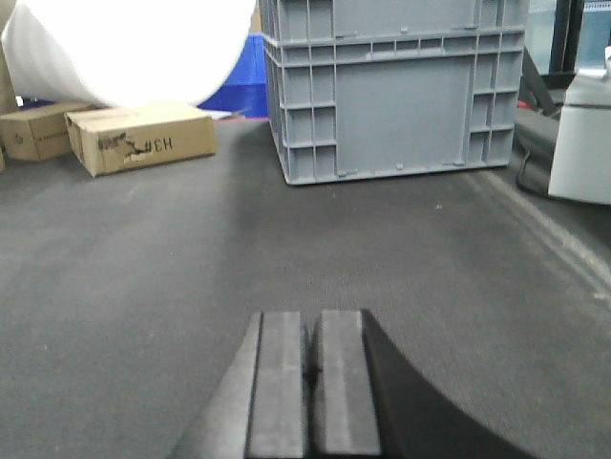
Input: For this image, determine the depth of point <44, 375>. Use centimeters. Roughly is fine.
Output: 40 cm.
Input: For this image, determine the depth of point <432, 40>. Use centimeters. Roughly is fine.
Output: 72 cm.
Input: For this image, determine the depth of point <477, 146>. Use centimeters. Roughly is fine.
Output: 80 cm.
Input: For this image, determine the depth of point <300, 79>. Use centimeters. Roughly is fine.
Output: 73 cm.
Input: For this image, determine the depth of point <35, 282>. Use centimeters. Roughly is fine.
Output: 55 cm.
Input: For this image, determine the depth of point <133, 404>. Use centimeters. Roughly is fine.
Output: 37 cm.
